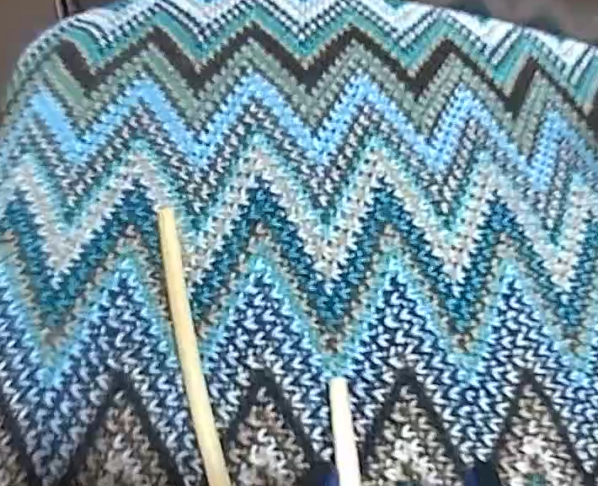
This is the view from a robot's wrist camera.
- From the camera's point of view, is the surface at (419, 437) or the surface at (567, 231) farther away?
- I'd go with the surface at (567, 231).
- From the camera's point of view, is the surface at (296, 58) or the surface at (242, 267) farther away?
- I'd go with the surface at (296, 58).
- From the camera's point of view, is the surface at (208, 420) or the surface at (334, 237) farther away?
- I'd go with the surface at (334, 237).
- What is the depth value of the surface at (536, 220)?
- 18.2 cm or so.
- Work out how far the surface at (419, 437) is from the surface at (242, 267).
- 7.4 cm
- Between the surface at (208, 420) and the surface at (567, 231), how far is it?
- Straight line: 14.8 cm.
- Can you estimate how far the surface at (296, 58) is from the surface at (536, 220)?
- Roughly 11.9 cm in a straight line.
